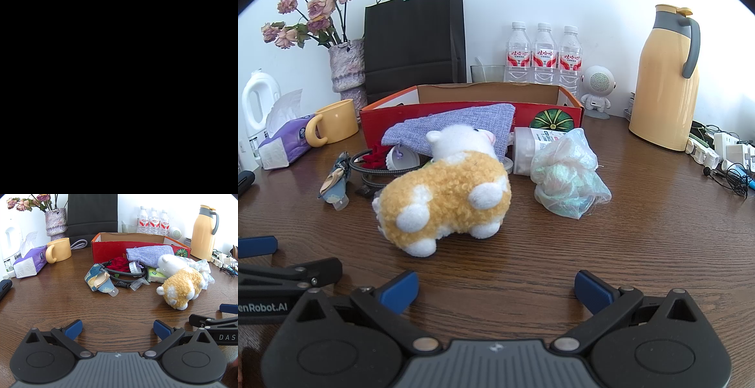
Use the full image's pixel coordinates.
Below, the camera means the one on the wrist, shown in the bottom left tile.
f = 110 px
* **extra depth of the red cardboard box seen at column 110, row 251 over the lilac woven drawstring pouch seen at column 148, row 255 (cm):** 5.1
* **how much farther the spot at column 57, row 238 is than the brown wood-grain table seen at column 45, row 298 (cm):** 28.4
* **the spot at column 129, row 287 camera distance (cm):** 23.4
* **3D distance between the red cardboard box seen at column 110, row 251 and the brown wood-grain table seen at column 45, row 298 (cm):** 21.5
* **the spot at column 130, row 261 or the spot at column 87, row 303 nearer camera:** spot at column 87, row 303
* **camera range to the spot at column 83, row 287 (cm):** 23.4
* **estimated depth of the spot at column 25, row 310 (cm):** 17.0
